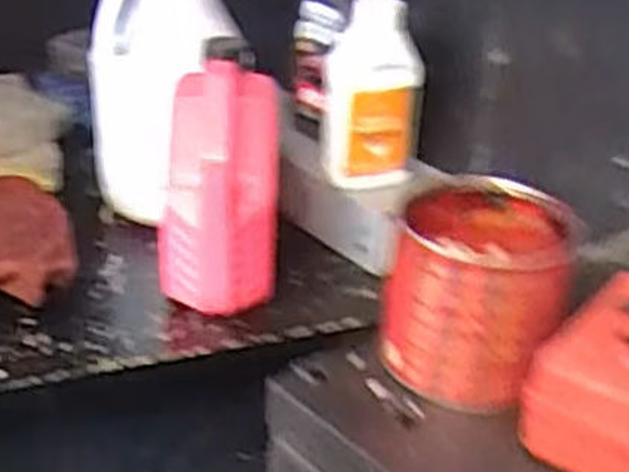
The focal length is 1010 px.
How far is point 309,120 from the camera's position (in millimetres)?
1137

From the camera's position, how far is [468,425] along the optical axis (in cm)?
53.1

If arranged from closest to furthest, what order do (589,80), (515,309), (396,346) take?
(515,309)
(396,346)
(589,80)

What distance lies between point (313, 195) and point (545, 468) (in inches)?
21.18

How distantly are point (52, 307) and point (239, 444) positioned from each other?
0.690ft

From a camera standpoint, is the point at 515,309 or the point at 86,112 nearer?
the point at 515,309

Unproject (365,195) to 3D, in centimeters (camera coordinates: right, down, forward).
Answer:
(5.3, -4.2, 104.1)

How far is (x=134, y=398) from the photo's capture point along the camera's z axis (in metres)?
0.875

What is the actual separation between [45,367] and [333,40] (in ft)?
1.528

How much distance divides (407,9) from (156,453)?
46.9 centimetres

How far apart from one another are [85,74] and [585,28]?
1.864ft

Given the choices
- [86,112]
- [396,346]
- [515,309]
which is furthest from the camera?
[86,112]

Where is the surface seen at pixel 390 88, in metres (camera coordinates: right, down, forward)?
(0.078, -0.152, 1.032)

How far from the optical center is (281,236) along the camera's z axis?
1036 millimetres

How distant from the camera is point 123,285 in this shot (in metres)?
0.964

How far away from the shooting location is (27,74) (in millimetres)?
1254

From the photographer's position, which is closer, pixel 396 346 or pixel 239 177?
pixel 396 346

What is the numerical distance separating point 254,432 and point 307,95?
37.0cm

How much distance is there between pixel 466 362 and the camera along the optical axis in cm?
53.6

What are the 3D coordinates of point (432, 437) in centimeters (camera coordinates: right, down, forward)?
(6.1, 10.5, 52.3)

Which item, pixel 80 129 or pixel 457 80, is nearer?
pixel 457 80

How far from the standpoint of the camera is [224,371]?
890mm

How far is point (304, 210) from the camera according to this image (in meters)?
1.019
